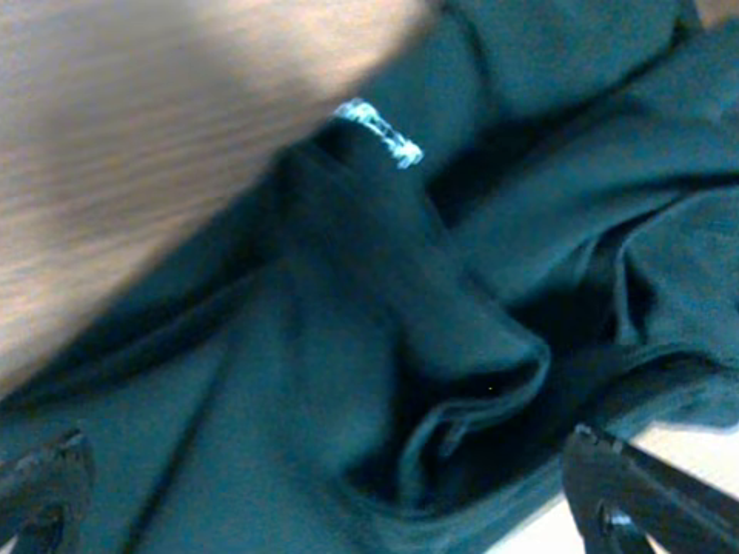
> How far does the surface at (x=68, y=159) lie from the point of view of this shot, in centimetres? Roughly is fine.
19 cm.
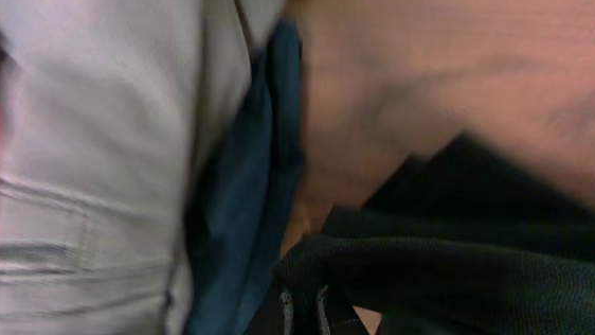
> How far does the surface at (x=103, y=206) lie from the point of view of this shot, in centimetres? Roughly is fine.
9 cm.
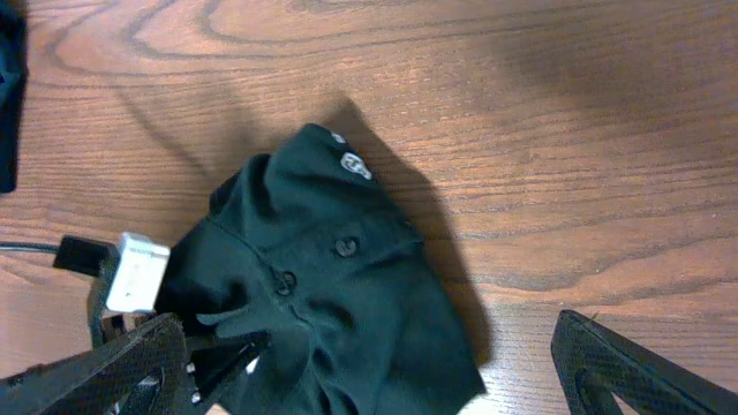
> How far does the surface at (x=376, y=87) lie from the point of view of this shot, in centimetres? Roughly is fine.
28 cm.
